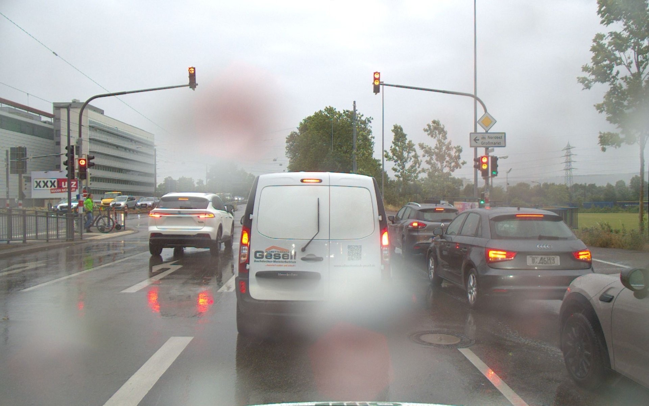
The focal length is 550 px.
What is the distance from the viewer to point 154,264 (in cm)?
1403

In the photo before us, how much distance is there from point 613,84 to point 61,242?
18535 mm

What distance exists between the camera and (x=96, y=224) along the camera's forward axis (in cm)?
2345

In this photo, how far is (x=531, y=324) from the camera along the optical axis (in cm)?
714

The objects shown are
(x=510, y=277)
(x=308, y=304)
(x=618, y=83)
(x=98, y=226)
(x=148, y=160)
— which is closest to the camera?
(x=308, y=304)

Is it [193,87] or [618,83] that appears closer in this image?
[618,83]

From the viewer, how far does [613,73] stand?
16.9 m

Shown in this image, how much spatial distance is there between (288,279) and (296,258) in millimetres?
223

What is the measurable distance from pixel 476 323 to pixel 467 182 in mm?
16332

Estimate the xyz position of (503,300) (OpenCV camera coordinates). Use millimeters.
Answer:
(2312, 1282, 7257)

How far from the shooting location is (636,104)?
16.5m

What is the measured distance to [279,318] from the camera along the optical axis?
563cm

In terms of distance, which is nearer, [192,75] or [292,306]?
[292,306]

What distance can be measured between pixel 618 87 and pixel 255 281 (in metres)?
15.4

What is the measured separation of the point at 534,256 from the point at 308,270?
132 inches

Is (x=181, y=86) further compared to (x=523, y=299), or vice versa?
(x=181, y=86)

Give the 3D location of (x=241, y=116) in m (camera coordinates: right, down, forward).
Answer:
(-0.92, -0.82, 5.71)

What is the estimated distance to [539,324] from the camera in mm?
7130

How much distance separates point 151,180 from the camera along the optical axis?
46.3 ft

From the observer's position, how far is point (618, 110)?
17.0 m

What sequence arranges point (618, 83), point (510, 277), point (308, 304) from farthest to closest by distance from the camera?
point (618, 83), point (510, 277), point (308, 304)

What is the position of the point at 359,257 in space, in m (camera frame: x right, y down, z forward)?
(0.31, 0.58, 5.75)

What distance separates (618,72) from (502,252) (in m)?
12.3
